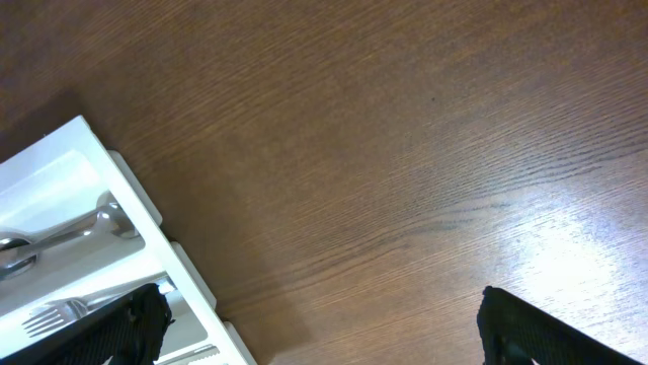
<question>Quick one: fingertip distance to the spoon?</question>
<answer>0.338m</answer>
